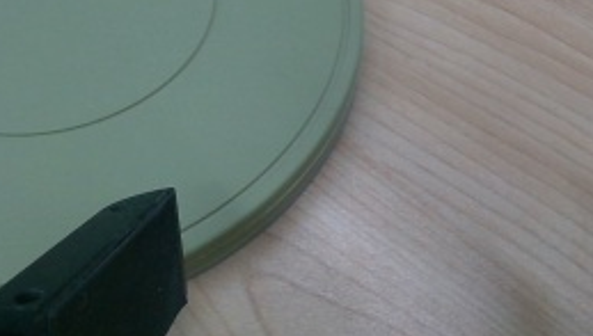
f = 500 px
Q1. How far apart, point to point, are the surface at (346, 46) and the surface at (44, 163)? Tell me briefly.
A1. They're about 0.078 m apart.

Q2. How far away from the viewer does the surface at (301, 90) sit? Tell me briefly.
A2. 0.127 m or so.

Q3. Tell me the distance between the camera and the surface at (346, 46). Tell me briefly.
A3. I'd say 0.133 m.

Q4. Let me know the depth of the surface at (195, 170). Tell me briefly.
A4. 0.120 m or so.

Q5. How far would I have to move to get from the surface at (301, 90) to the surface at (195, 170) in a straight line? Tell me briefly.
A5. Roughly 0.033 m in a straight line.

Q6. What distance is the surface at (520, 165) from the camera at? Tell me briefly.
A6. Roughly 0.131 m from the viewpoint.

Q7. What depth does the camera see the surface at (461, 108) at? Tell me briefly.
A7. Maybe 0.140 m.

